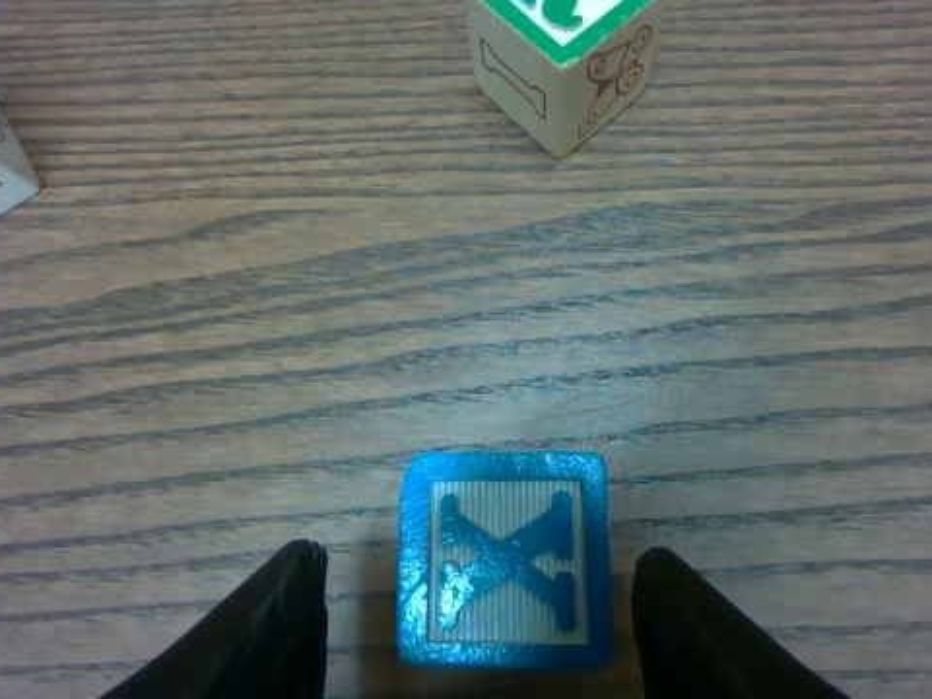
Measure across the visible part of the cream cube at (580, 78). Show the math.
Physical size: about 3.8 cm
Opposite edges: (476, 78), (649, 78)
Size in pixels = 649 - 476 = 173 px
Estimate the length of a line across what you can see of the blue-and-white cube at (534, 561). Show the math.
Physical size: about 3.0 cm
Opposite edges: (399, 561), (608, 561)
Size in pixels = 608 - 399 = 209 px
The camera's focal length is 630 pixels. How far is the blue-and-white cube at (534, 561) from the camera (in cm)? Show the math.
Distance = focal length * physical size / size in pixels = 630 * 3.0 / 209 = 9.0 cm
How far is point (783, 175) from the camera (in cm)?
13.7
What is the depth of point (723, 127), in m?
0.141
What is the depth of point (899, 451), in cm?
12.0
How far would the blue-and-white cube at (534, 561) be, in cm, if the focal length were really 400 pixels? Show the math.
Distance = focal length * physical size / size in pixels = 400 * 3.0 / 209 = 5.7 cm
